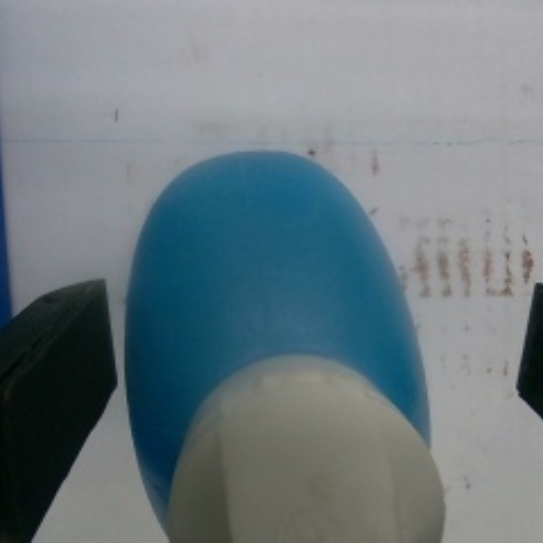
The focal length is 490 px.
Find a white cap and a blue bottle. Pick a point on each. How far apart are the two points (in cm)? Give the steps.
White cap: at (308, 469), depth ≈ 5.2 cm
Blue bottle: at (279, 388), depth ≈ 5.9 cm
Offset across the image ≈ 0.8 cm
Depth offset = 5.9 − 5.2 = 0.7 cm
Total distance = √(offset across the image² + depth offset²) = √(0.8² + 0.7²) = 1.1 cm
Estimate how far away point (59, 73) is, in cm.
22.7
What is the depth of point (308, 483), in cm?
5.2
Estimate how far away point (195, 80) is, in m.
0.232
